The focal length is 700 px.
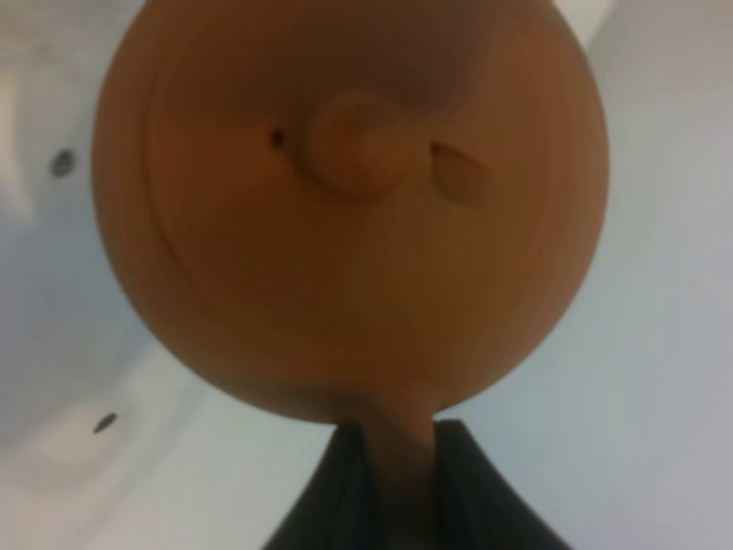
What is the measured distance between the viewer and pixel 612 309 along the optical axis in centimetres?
45.2

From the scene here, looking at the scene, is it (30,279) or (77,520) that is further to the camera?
(77,520)

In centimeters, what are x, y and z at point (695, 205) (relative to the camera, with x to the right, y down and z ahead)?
(19.7, -4.3, 42.6)

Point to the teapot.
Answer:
(349,206)

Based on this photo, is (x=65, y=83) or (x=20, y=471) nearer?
(x=65, y=83)

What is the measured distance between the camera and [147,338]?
24.9 centimetres

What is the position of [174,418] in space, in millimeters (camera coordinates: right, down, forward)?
(-78, 57, 282)

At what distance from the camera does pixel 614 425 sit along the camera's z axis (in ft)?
1.483

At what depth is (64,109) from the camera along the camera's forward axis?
0.603 ft

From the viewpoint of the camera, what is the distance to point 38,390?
220mm

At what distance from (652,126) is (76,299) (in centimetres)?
36.4

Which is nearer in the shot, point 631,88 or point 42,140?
point 42,140

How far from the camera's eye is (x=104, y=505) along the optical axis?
0.893ft

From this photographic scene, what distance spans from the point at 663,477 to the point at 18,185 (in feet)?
1.337

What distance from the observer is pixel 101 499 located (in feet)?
0.880

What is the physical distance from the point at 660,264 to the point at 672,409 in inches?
3.57

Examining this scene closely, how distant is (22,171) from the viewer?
0.183 m

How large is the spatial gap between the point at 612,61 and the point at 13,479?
0.408 metres
